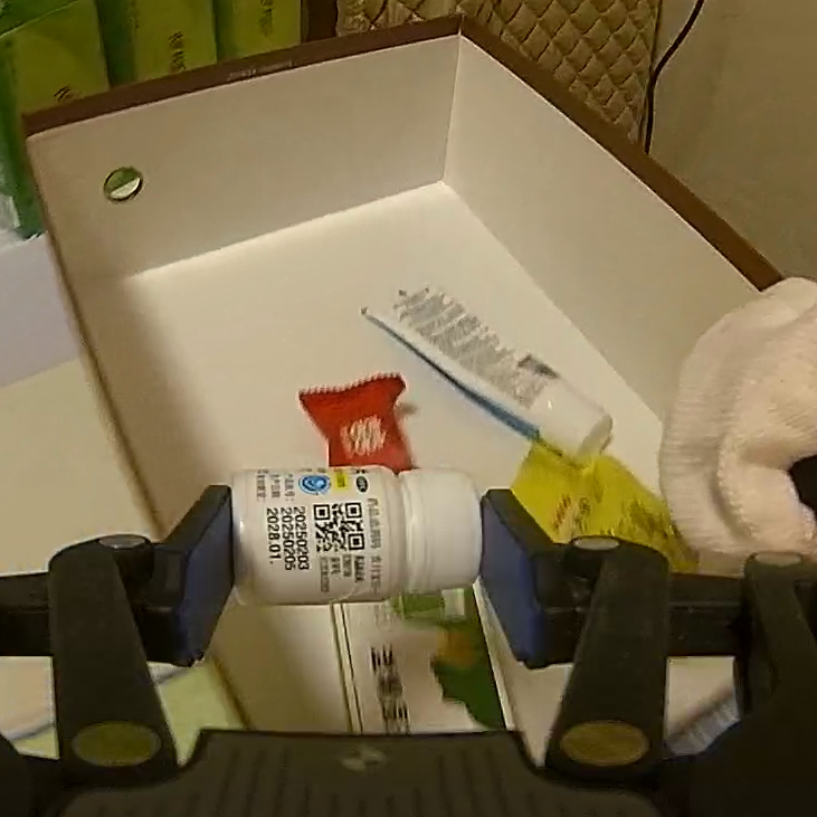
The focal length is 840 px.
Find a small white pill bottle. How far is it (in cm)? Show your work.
Pixel: (317, 535)
Endpoints: (354, 467), (359, 601)
Apparent span = √((359 − 354)² + (601 − 467)²) = 134 px
True span ≈ 2.5 cm
Depth = focal length × true span / apparent span = 840 × 2.5 / 134 = 15.7 cm
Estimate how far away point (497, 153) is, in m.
0.455
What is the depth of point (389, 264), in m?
0.467
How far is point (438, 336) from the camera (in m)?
0.416
